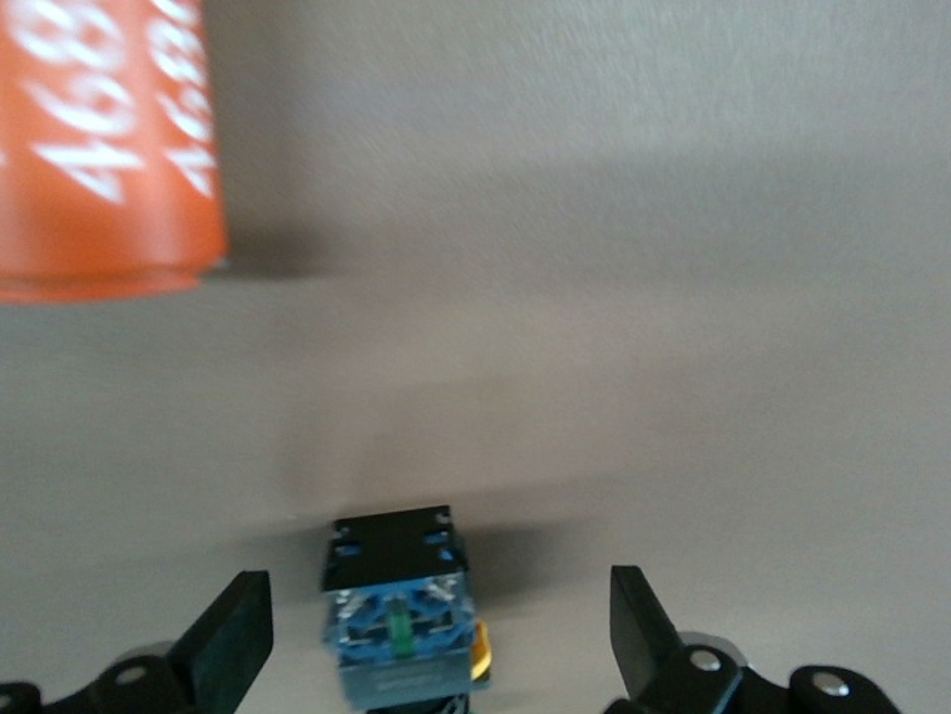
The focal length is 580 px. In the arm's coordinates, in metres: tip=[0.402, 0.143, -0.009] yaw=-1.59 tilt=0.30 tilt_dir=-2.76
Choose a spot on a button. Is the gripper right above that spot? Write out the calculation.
Button: at (400, 625)
Going straight down, the gripper lands at: (444, 581)
Offset right in the picture: about -0.012 m
Offset up in the picture: about 0.008 m (measured parallel to the ground, though from here the point appears below the landing spot)
Picture right, in the arm's axes = (cos(yaw), sin(yaw)) = (cos(-1.59), sin(-1.59)) = (-0.019, -1.000)
Picture up, in the arm's axes = (-sin(yaw), cos(yaw)) = (1.000, -0.019)
Move = offset right * picture right + offset up * picture up = -0.012 * (-0.019, -1.000) + 0.008 * (1.000, -0.019) = (0.008, 0.012) m
Goal = tip + move = (0.402, 0.143) + (0.008, 0.012) = (0.410, 0.155) m
Distance to move = sqrt(0.008^2 + 0.012^2) = 0.014 m
Lined up (within 0.02 m)? 0.014 < 0.02, so yes
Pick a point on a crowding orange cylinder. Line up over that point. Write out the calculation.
Crowding orange cylinder: at (106, 150)
Going straight down, the gripper lands at: (444, 581)
Offset right in the picture: about -0.049 m
Offset up in the picture: about 0.117 m
Picture right, in the arm's axes = (cos(yaw), sin(yaw)) = (cos(-1.59), sin(-1.59)) = (-0.019, -1.000)
Picture up, in the arm's axes = (-sin(yaw), cos(yaw)) = (1.000, -0.019)
Move = offset right * picture right + offset up * picture up = -0.049 * (-0.019, -1.000) + 0.117 * (1.000, -0.019) = (0.118, 0.047) m
Goal = tip + move = (0.402, 0.143) + (0.118, 0.047) = (0.520, 0.190) m
Distance to move = sqrt(0.118^2 + 0.047^2) = 0.127 m
Lined up before moving (within 0.02 m)? 0.127 >= 0.02, so no
